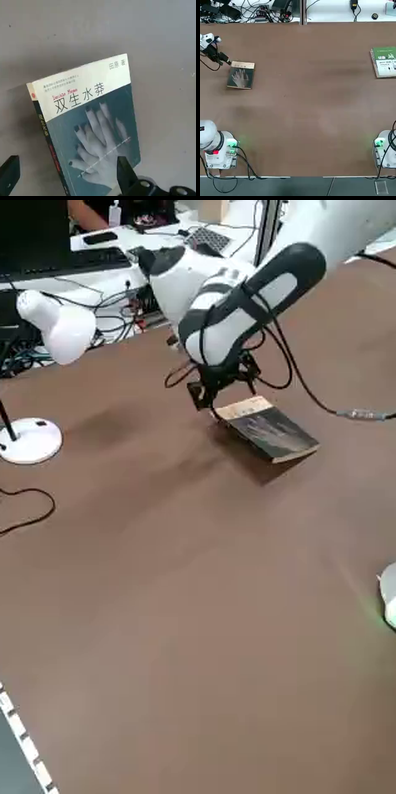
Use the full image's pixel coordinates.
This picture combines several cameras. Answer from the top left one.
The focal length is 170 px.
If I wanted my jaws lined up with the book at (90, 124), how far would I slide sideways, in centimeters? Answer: 2.5 cm to the right
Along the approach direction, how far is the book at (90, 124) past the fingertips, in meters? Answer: about 0.088 m
